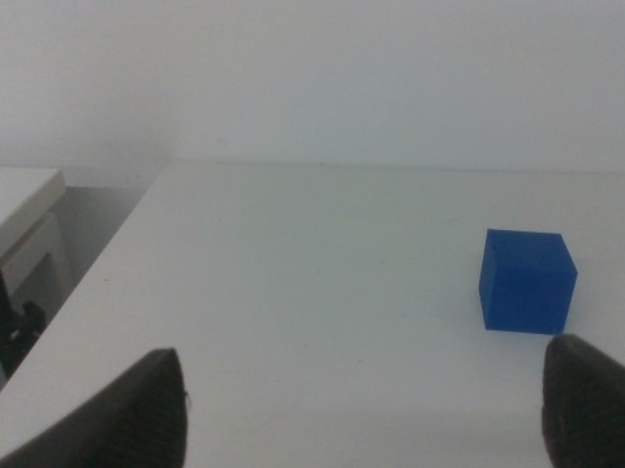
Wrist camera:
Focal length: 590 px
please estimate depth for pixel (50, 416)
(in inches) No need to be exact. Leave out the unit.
13
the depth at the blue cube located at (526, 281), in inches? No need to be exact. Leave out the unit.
14
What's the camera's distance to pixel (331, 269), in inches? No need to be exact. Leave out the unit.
18
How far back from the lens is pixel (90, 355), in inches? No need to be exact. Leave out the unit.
15
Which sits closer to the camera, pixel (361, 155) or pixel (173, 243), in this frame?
pixel (173, 243)
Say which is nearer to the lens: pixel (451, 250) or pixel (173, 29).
pixel (451, 250)
